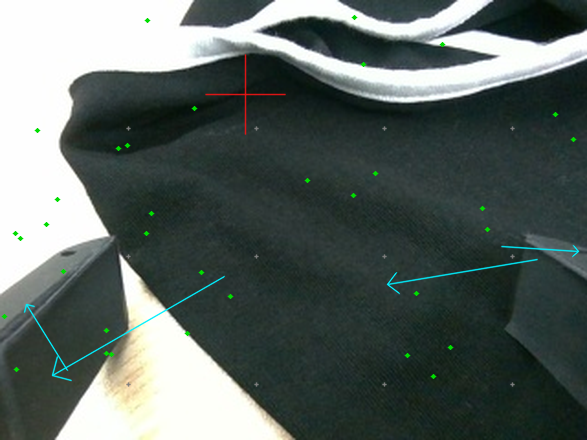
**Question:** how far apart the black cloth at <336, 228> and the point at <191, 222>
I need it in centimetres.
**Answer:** Around 3.8 centimetres.

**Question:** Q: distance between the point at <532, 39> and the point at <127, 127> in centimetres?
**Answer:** 13.7 centimetres or so.

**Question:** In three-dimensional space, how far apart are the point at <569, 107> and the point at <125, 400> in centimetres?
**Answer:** Around 14.9 centimetres, point to point.

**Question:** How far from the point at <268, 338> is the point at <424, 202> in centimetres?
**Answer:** 4.9 centimetres or so.

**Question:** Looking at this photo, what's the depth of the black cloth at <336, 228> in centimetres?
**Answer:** The black cloth at <336, 228> sits about 10.0 centimetres away.

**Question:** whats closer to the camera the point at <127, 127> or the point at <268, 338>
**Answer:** That would be the point at <268, 338>.

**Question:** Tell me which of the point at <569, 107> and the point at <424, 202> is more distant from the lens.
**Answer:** The point at <569, 107> is further.

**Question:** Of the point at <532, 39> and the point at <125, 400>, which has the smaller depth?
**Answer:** The point at <125, 400> is closer.

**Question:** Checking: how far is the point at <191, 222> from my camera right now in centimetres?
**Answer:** Approximately 10.4 centimetres.

